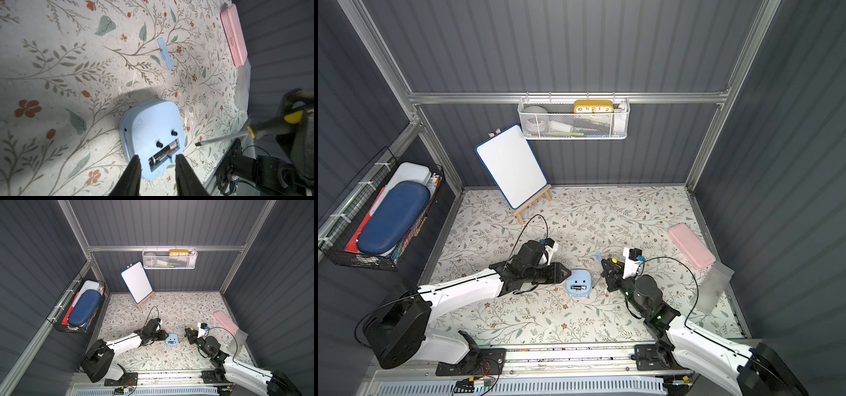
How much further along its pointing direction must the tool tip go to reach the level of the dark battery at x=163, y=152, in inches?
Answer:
1.5
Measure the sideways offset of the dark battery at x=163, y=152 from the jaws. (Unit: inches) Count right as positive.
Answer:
0.3
